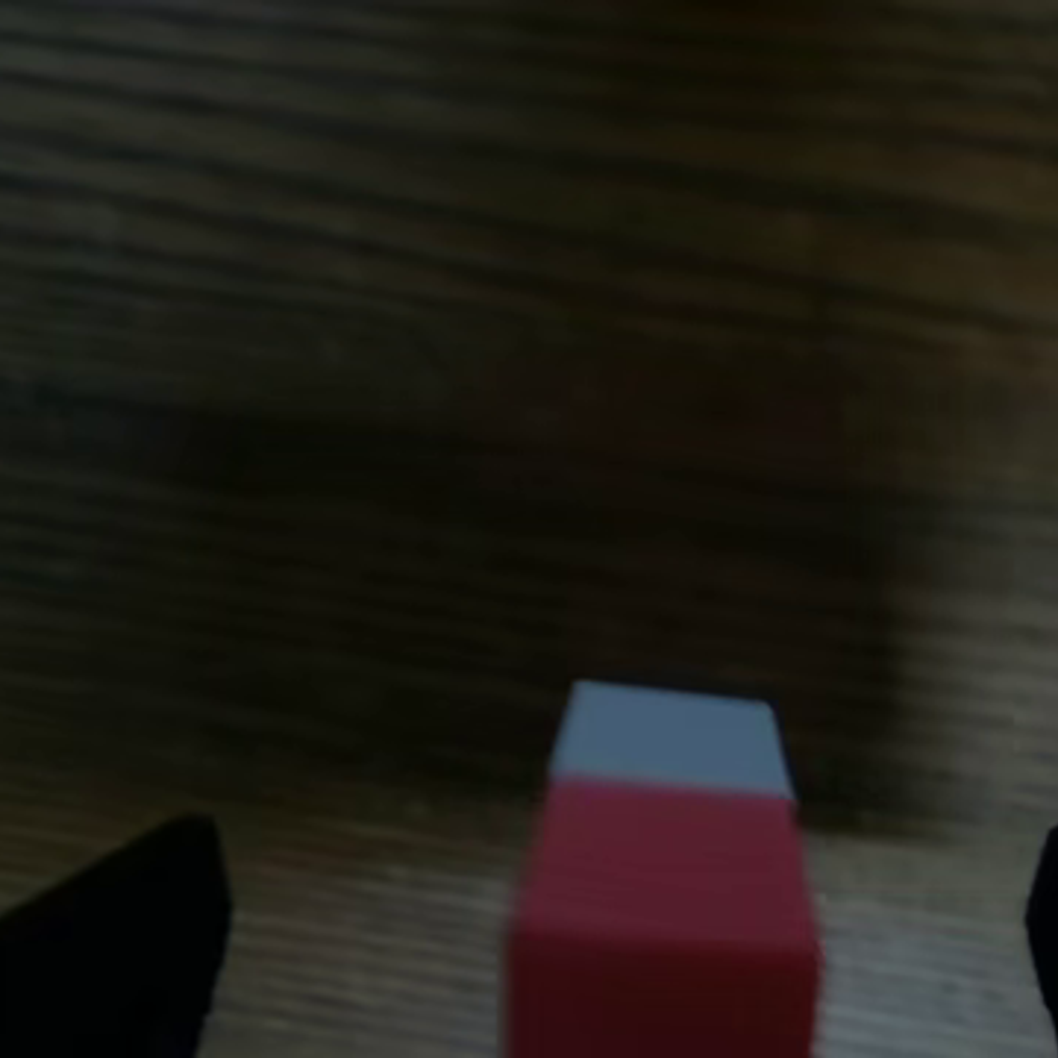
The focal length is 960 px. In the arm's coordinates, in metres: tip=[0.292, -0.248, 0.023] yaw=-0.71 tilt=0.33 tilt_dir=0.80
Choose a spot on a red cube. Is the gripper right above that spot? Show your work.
Red cube: pixel (665, 936)
Going straight down, the gripper lands at: (619, 884)
Offset right in the image ≈ 0.004 m
Offset up in the image ≈ 0.009 m (measured in the arm's xy plane; from this camera angle, the point appears below the landing spot)
Image right, in the arm's axes = (cos(yaw), sin(yaw)) = (cos(-0.71), sin(-0.71)) = (0.758, -0.652)
Image up, in the arm's axes = (-sin(yaw), cos(yaw)) = (0.652, 0.758)
Move = offset right × image right + offset up × image up = 0.004 × (0.758, -0.652) + 0.009 × (0.652, 0.758) = (0.009, 0.004) m
Target = tip + move = (0.292, -0.248) + (0.009, 0.004) = (0.301, -0.244) m
Distance to move = √(0.009² + 0.004²) = 0.010 m
Lined up (within 0.02 m)? 0.010 < 0.02, so yes
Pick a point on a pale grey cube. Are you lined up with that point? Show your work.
Pale grey cube: pixel (674, 742)
Going straight down, the gripper lands at: (619, 884)
Offset right in the image ≈ 0.006 m
Offset up in the image ≈ 0.009 m
Image right, in the arm's axes = (cos(yaw), sin(yaw)) = (cos(-0.71), sin(-0.71)) = (0.758, -0.652)
Image up, in the arm's axes = (-sin(yaw), cos(yaw)) = (0.652, 0.758)
Move = offset right × image right + offset up × image up = 0.006 × (0.758, -0.652) + 0.009 × (0.652, 0.758) = (0.010, 0.003) m
Target = tip + move = (0.292, -0.248) + (0.010, 0.003) = (0.302, -0.245) m
Distance to move = √(0.010² + 0.003²) = 0.010 m
Lined up (within 0.02 m)? 0.010 < 0.02, so yes
